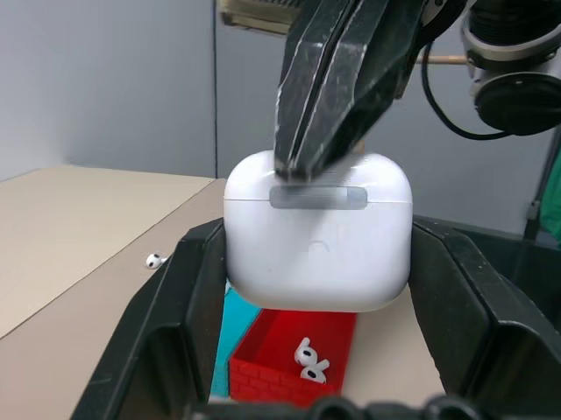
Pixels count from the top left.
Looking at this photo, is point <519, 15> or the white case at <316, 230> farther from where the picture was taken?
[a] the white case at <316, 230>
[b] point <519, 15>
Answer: [b] point <519, 15>
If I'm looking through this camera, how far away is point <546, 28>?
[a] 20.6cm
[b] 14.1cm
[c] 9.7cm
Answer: [a] 20.6cm
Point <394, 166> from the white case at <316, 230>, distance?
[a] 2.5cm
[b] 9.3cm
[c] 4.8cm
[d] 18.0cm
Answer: [a] 2.5cm
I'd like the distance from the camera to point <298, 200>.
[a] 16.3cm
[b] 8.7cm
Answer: [b] 8.7cm
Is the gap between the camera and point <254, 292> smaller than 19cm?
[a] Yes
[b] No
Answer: [a] Yes
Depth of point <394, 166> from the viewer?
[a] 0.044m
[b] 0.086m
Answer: [b] 0.086m
